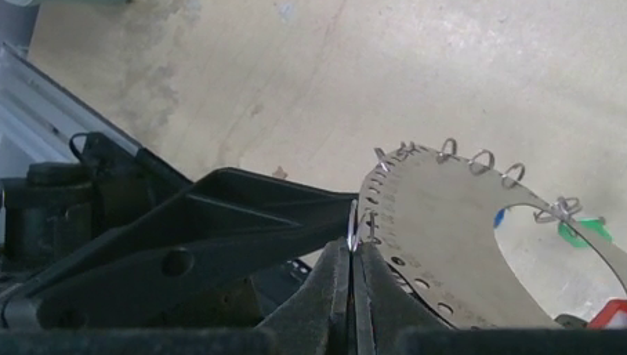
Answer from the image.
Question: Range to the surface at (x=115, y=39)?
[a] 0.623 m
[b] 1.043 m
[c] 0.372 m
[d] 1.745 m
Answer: a

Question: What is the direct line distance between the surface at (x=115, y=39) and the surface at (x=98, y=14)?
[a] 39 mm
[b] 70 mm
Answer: a

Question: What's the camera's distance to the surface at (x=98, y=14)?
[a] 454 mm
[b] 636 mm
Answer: b

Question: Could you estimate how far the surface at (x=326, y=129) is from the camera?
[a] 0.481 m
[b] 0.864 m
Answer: a

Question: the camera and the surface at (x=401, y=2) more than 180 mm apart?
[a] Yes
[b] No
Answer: a

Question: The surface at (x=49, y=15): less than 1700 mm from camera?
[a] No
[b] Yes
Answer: b

